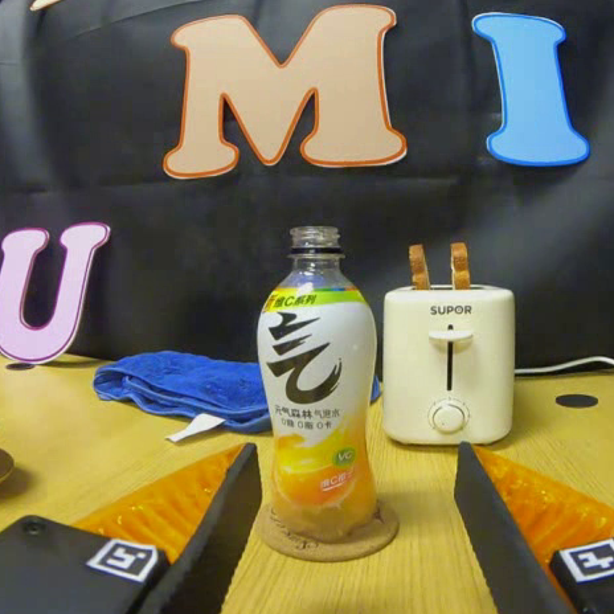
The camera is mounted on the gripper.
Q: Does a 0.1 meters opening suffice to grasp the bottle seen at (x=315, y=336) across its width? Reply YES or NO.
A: YES
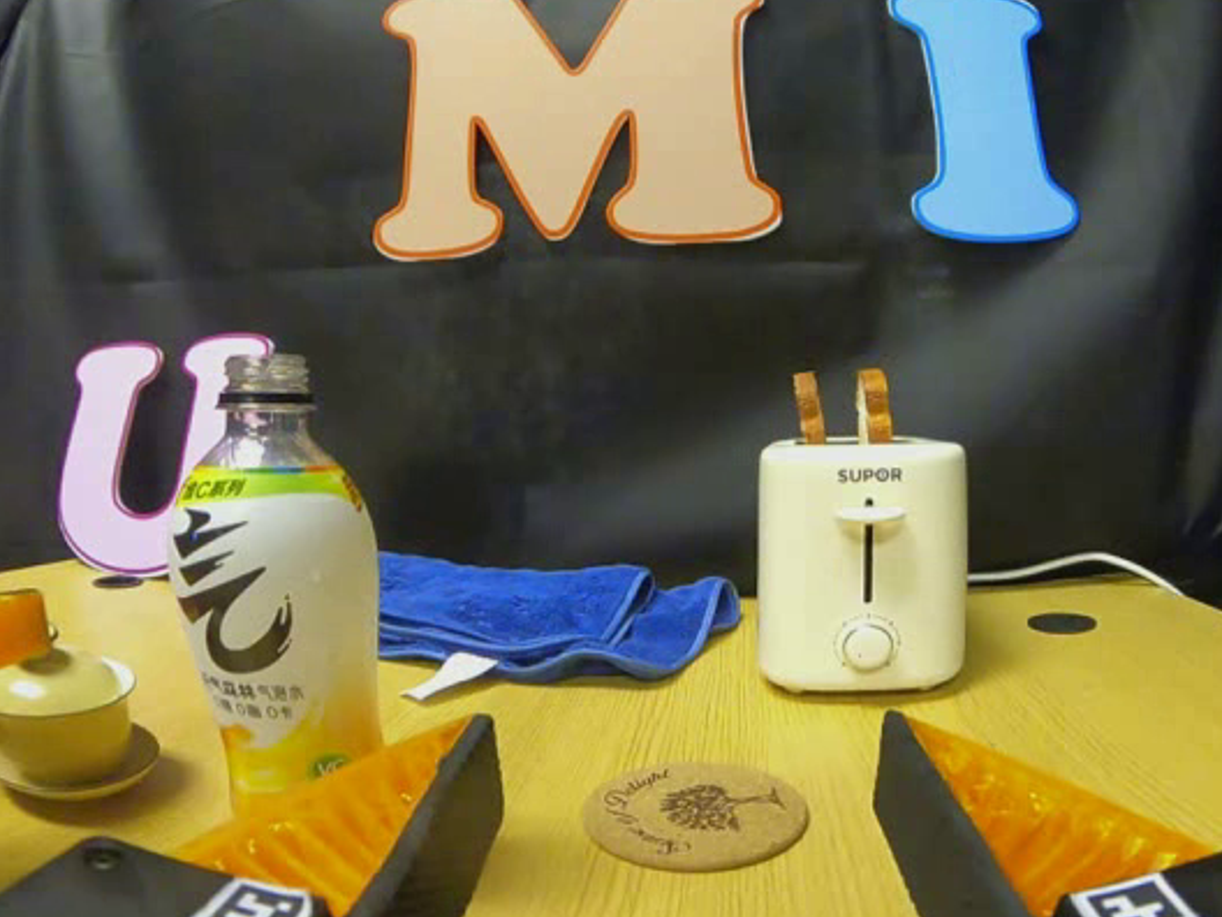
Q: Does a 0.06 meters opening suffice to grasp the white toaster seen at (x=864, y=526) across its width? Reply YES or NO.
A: NO
